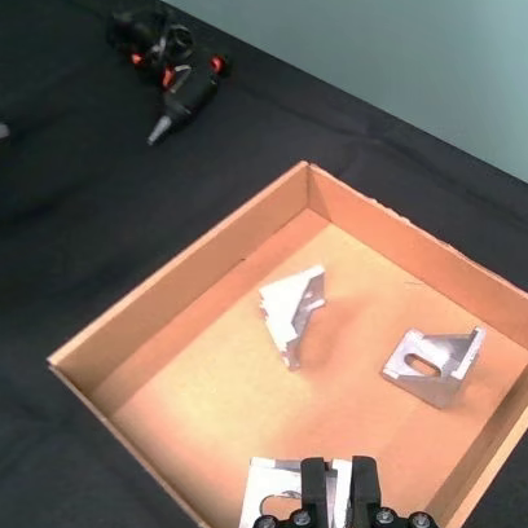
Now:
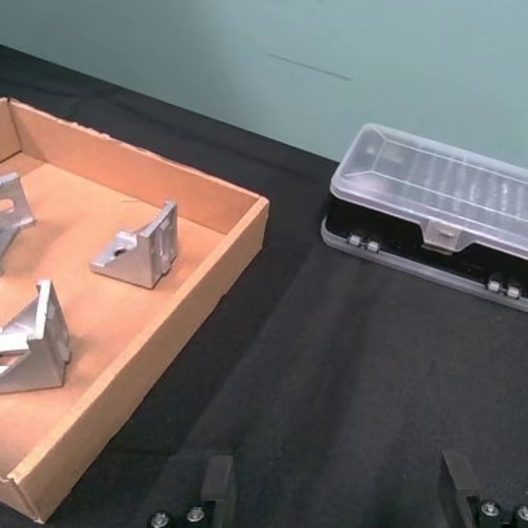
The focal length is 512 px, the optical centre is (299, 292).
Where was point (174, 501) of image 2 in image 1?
out of view
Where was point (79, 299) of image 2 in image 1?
[368, 409]
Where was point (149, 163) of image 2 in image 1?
[448, 257]
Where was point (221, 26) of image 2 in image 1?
[496, 15]
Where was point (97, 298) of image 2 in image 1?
[387, 411]
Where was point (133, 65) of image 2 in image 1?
[382, 46]
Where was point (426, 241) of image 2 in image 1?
out of view
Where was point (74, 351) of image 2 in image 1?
hidden
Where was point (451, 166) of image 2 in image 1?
out of view
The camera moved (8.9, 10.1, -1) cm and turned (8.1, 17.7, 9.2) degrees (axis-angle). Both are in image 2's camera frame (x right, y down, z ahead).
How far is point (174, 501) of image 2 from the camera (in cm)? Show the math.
Match in image 1: out of view, so can't triangulate
Depth ≈ 21.8 cm
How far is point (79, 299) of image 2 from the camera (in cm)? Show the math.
Match in image 1: (368, 409)
Lens distortion: small
With the camera's turn undone = (368, 409) rotated by (-8.1, -17.7, -9.2) degrees = (233, 488)
Parallax in y = 488 − 299 = 189 px
Pixels from centre = 488 − 292 = 196 px
Depth = (focal length × move down − pixels from centre × move ahead) ÷ parallax = (512 × 10.1 − 196 × (-1)) ÷ 189 = (5171.2 − (-196)) ÷ 189 = 5367.2 ÷ 189 = 28.4 cm
